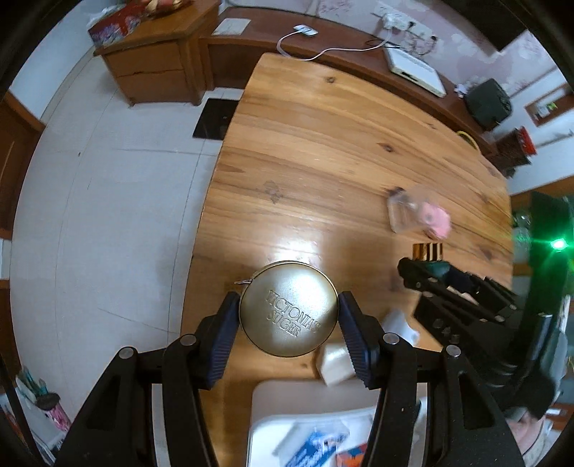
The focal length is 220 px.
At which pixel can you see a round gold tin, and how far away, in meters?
[289, 308], 0.105 meters

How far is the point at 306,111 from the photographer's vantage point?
0.818 feet

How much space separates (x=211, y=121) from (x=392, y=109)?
2.887 ft

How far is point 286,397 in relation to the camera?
0.162 meters

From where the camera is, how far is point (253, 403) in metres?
0.164

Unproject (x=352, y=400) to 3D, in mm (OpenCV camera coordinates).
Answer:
(59, 148, 159)

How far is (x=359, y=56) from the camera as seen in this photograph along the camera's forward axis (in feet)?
2.172

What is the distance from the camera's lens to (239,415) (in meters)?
0.193

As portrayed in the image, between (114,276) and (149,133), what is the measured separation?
692 millimetres

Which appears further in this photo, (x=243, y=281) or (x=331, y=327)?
(x=243, y=281)

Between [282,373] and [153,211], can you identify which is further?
[153,211]

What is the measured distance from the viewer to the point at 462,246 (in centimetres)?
27.8

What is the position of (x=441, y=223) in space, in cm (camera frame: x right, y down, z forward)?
(21.2, -2.4, 25.2)

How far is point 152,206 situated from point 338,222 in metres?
0.854

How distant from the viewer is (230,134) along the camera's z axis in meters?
0.228

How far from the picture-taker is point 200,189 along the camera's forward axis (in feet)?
2.781

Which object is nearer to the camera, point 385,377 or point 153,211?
point 385,377

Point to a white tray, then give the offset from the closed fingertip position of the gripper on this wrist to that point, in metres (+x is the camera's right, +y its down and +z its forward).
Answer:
(287, 413), offset (0.000, 0.100, 0.003)

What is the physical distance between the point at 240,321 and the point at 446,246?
1.018 ft

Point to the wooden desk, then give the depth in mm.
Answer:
(323, 144), 247 mm
